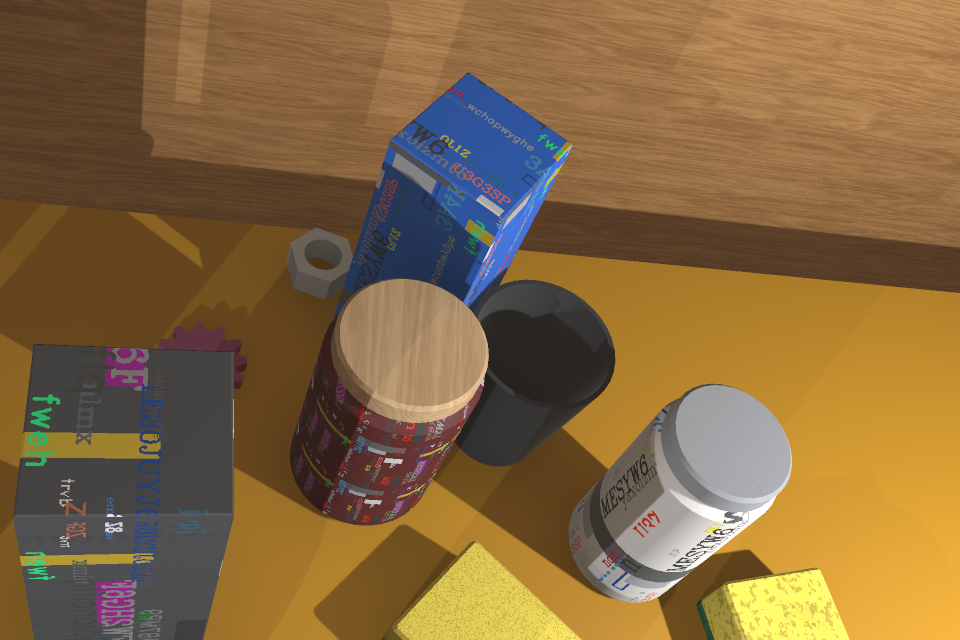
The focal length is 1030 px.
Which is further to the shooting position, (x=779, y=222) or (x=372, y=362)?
(x=779, y=222)

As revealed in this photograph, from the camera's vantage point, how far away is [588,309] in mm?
608

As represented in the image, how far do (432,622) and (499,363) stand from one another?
17.8cm

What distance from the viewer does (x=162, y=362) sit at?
1.269 feet

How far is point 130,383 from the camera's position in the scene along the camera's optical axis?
0.38 metres

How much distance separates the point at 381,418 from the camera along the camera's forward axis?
1.642ft

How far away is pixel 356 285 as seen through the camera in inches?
23.64

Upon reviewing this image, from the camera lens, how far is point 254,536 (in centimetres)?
57.6

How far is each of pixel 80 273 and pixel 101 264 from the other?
14mm

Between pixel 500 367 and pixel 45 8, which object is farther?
pixel 45 8

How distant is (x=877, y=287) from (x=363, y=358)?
0.52 m

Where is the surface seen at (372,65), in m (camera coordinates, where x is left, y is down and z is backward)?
(0.084, -0.199, -0.809)

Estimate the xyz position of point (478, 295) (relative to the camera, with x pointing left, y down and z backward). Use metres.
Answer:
(0.001, -0.014, -0.593)

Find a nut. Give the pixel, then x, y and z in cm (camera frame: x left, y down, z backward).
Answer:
(323,250), at (10.4, -4.6, -68.9)

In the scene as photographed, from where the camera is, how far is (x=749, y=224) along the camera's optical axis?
1037 millimetres

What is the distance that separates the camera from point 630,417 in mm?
697

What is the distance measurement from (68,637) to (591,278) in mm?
438

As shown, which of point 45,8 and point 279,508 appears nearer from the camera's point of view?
point 279,508
